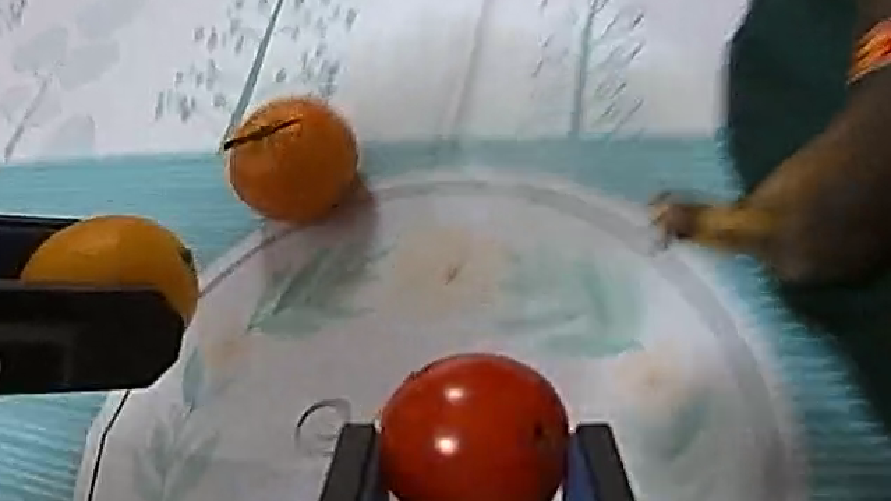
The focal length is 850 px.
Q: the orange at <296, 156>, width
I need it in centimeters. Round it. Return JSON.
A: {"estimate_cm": 4}
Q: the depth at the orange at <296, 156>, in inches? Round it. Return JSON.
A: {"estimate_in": 10}
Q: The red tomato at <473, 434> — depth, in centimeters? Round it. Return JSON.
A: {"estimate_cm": 11}
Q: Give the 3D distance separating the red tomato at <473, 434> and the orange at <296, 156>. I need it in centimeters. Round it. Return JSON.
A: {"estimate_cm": 16}
